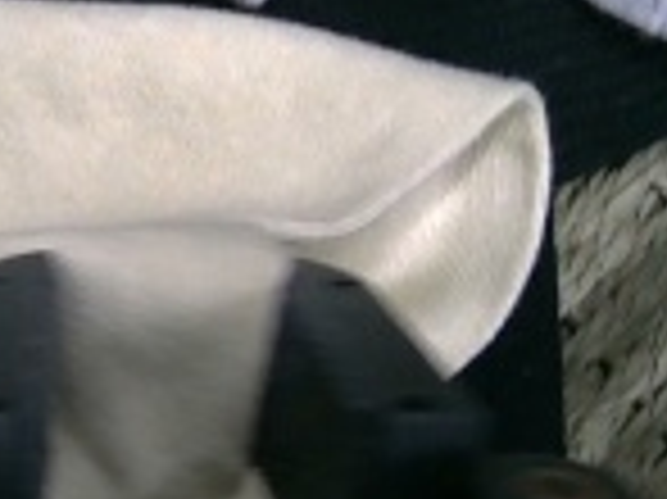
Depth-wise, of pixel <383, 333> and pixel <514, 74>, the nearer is pixel <383, 333>.
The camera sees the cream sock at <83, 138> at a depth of 0.117 metres.
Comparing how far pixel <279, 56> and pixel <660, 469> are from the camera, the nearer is pixel <279, 56>.
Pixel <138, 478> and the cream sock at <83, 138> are 0.041 metres apart.
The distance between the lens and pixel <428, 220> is 0.125 metres.
